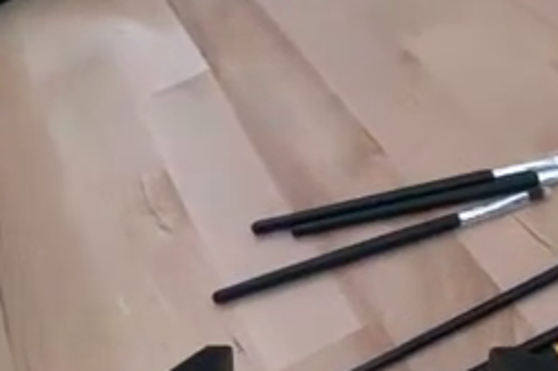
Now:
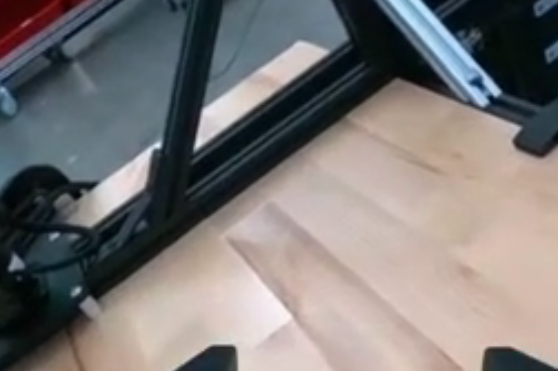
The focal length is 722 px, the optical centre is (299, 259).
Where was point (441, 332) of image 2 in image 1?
[370, 113]
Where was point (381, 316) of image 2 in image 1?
[307, 85]
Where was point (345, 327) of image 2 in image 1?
[266, 89]
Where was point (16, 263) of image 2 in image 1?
out of view
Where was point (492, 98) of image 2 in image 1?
out of view
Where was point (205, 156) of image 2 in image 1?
out of view
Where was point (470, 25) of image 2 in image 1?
out of view
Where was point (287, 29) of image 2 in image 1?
out of view
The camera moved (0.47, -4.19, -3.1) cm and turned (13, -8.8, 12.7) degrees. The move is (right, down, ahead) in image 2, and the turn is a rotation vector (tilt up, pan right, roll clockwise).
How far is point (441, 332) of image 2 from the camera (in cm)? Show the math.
Match in image 1: (370, 113)
Lens distortion: small
Without the rotation = (370, 113) rotated by (-13, 8.8, -12.7) degrees = (465, 252)
Parallax in y = 252 − 332 = -80 px
Pixels from centre = 252 − 259 = -7 px
Depth = (focal length × move down − pixels from centre × move ahead) / parallax = (722 × (-4.19) − (-7) × (-3.1)) / (-80) = (-3025.18 − 21.7) / (-80) = -3046.88 / (-80) = 38.1 cm
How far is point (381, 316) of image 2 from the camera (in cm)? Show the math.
Match in image 1: (307, 85)
Lens distortion: small
Without the rotation = (307, 85) rotated by (-13, 8.8, -12.7) degrees = (397, 240)
Parallax in y = 240 − 316 = -76 px
Pixels from centre = 240 − 259 = -19 px
Depth = (focal length × move down − pixels from centre × move ahead) / parallax = (722 × (-4.19) − (-19) × (-3.1)) / (-76) = (-3025.18 − 58.9) / (-76) = -3084.08 / (-76) = 40.6 cm
